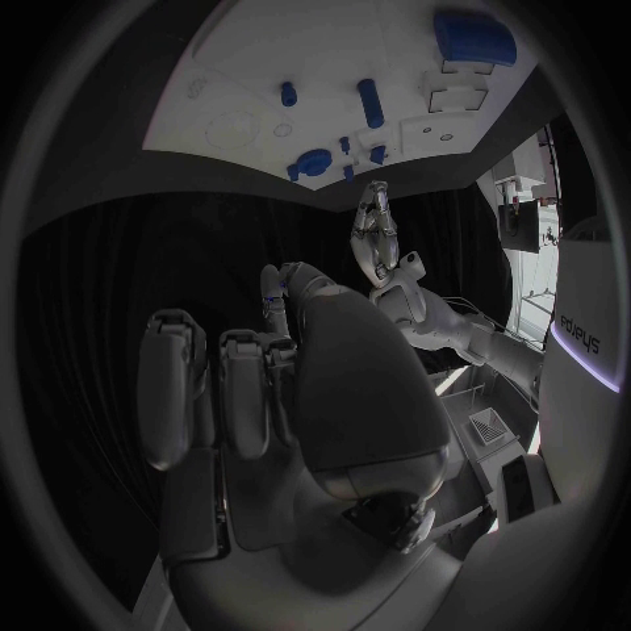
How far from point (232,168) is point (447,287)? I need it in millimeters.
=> 1401
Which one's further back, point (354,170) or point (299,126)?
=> point (354,170)
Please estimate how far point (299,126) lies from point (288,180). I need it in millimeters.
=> 181
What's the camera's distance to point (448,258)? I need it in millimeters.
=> 1017
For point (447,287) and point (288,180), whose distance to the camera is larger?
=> point (447,287)
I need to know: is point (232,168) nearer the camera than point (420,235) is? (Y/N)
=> Y
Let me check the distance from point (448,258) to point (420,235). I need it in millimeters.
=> 282
